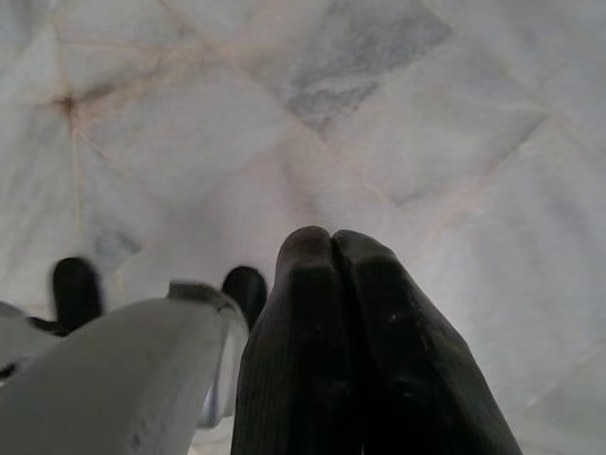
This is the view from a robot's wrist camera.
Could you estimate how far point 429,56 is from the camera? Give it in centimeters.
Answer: I'd say 66.1 centimeters.
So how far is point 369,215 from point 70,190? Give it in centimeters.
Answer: Best guess: 46.2 centimeters.
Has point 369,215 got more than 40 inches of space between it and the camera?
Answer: no
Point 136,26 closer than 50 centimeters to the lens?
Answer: no
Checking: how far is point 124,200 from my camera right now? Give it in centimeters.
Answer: I'd say 67.9 centimeters.
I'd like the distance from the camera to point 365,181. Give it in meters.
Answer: About 0.662 meters from the camera.
